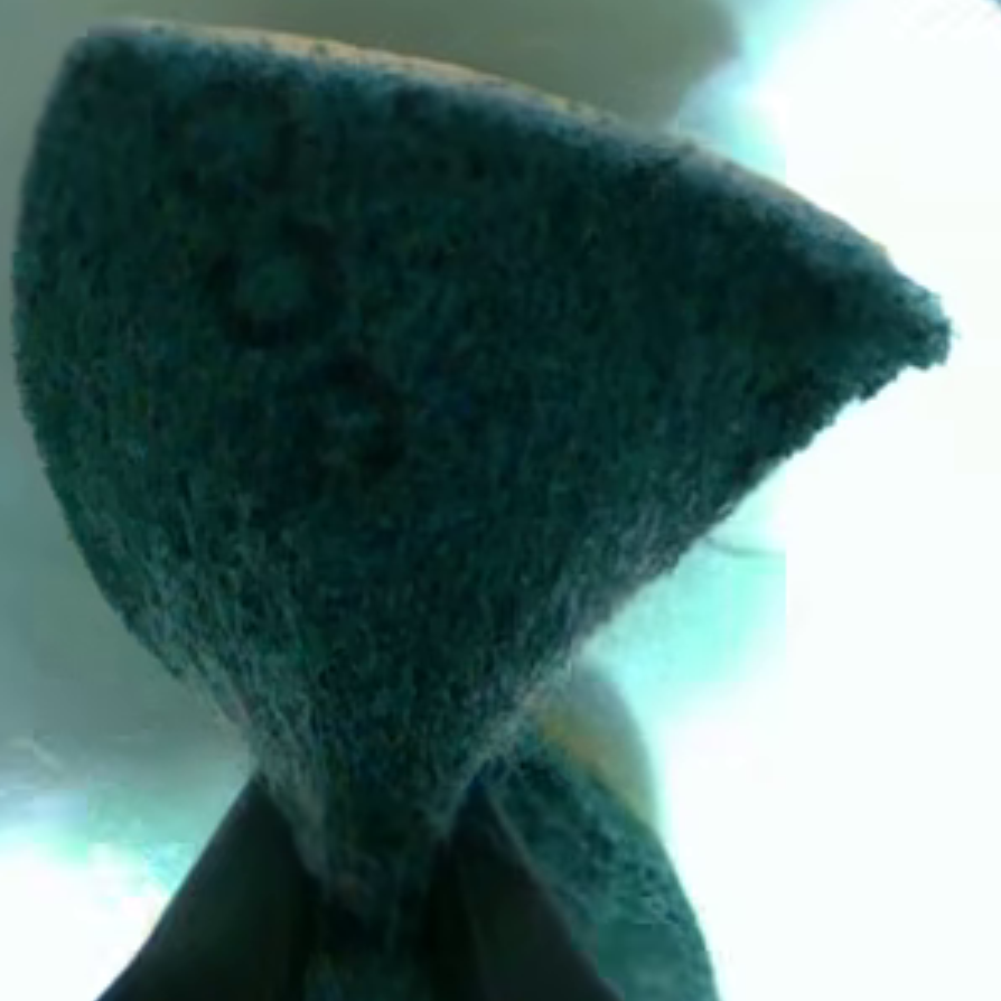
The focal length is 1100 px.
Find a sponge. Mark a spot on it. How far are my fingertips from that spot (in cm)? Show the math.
Where the fingertips would meet: pixel (352, 814), depth ≈ 9.5 cm
Sponge: pixel (434, 327), depth ≈ 7.4 cm
Forward = object depth − fingertip depth = 7.4 − 9.5 = -2.1 cm
Right of the fingertips ≈ 0.6 cm
Down from the fingertips ≈ -4.1 cm
Straight-line distance = √(forward² + right² + down²) = √((-2.1)² + 0.6² + (-4.1)²) = 4.6 cm
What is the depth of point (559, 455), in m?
0.075
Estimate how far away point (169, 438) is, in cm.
7.8
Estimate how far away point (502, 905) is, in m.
0.067
